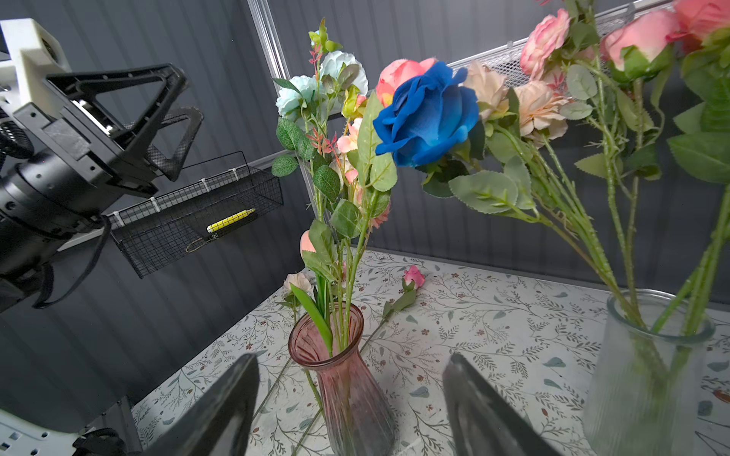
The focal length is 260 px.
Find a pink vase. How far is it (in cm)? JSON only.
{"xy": [358, 414], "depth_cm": 33.4}
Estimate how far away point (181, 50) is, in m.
0.665
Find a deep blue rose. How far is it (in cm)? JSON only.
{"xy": [429, 119], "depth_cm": 17.0}
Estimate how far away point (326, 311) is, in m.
0.349
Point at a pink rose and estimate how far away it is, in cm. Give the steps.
Location: (548, 35)
Edge pixels: (530, 33), (555, 49)
Span in the image = √((555 − 530)² + (49 − 33)²) = 30 px
Real span ≈ 3.5 cm
Depth = focal length × real span ÷ span in the image = 260 × 3.5 ÷ 30 = 30.3 cm
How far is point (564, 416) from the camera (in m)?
0.359
